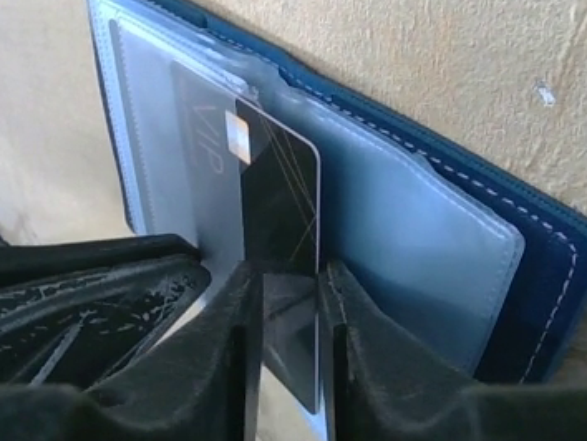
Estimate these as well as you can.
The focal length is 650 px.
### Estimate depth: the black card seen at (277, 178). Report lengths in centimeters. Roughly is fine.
About 14 centimeters

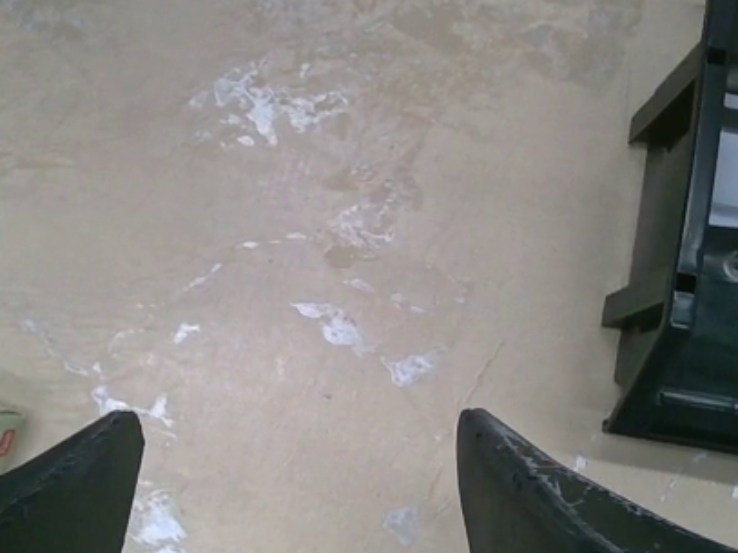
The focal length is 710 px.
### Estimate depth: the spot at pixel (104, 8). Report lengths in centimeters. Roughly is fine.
About 36 centimeters

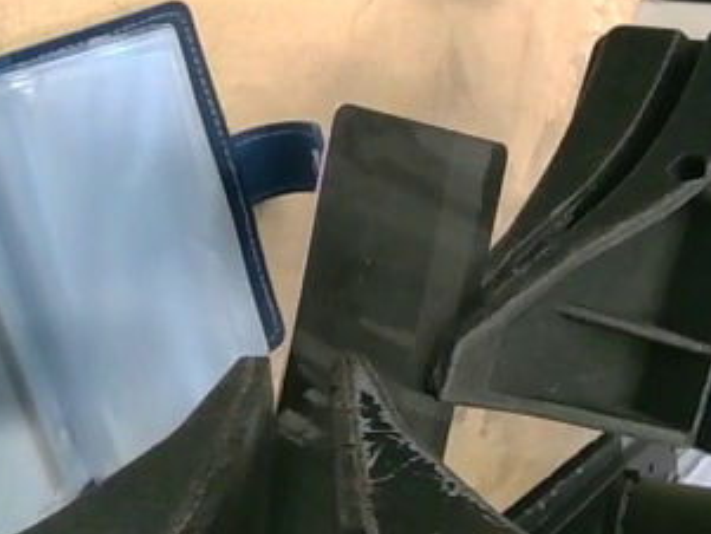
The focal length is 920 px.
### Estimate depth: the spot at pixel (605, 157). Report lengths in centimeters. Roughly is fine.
About 22 centimeters

